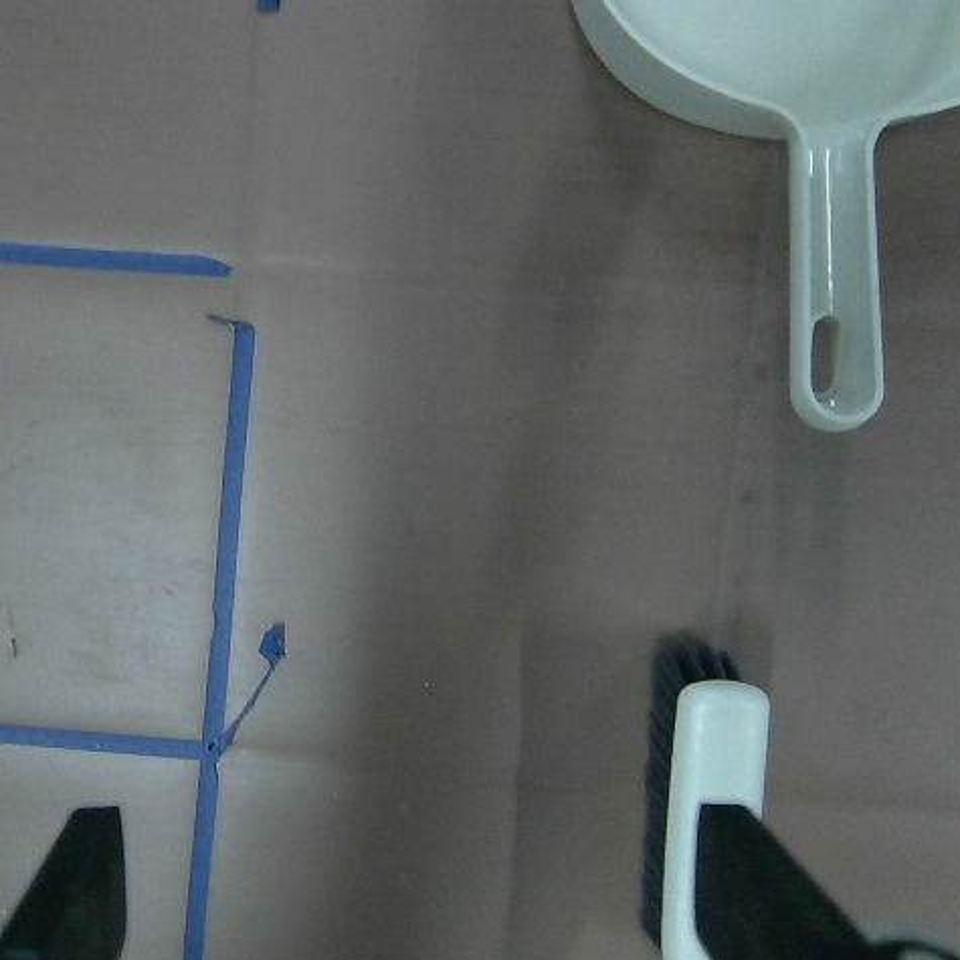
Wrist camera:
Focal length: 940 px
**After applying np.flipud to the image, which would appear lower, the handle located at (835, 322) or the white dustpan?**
the white dustpan

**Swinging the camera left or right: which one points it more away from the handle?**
left

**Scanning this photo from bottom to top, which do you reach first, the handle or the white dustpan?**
the handle

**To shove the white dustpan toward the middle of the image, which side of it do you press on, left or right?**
right

